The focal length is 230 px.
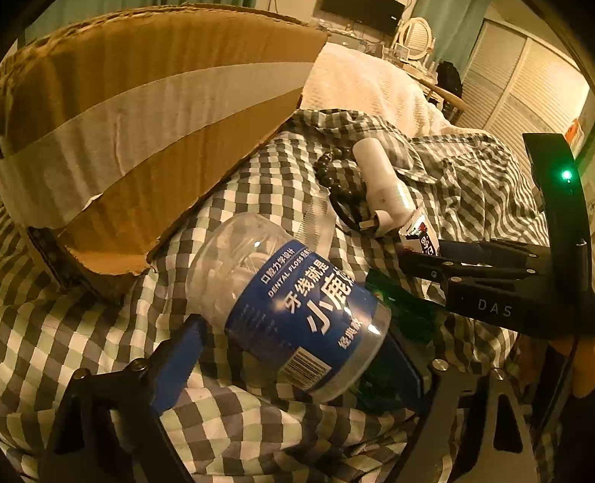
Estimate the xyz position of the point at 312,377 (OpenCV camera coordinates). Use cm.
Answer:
(0.6, 5.4, 8.1)

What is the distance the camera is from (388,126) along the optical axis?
10.43 inches

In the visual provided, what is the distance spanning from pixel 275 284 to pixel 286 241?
21mm

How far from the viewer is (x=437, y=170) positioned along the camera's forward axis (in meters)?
0.270

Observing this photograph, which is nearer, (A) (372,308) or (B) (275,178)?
(A) (372,308)

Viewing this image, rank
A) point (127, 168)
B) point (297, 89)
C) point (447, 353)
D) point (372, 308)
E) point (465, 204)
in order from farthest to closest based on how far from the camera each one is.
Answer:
point (465, 204) > point (297, 89) > point (447, 353) > point (372, 308) > point (127, 168)

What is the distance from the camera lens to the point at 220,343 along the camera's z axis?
0.394 feet

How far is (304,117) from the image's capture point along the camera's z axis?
258mm

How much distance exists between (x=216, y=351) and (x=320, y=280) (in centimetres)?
7.7

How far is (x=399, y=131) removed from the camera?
0.952 feet

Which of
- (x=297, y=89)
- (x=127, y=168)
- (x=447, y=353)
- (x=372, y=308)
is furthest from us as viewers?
(x=297, y=89)

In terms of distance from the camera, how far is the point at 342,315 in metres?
0.084

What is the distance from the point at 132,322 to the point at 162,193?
7.5cm

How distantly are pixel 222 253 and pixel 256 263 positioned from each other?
0.053 feet

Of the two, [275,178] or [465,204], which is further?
[465,204]

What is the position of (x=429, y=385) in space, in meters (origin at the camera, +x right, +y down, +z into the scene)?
(0.046, 0.049, 0.059)

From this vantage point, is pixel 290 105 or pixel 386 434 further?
pixel 290 105

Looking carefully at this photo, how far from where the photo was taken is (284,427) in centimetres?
7.8

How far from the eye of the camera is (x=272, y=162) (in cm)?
21.5

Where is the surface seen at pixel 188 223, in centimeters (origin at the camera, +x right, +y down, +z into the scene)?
(-7.8, -1.3, 15.3)

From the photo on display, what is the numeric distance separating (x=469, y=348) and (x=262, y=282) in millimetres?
179

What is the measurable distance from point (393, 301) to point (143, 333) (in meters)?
0.158

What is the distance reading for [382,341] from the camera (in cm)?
8.3
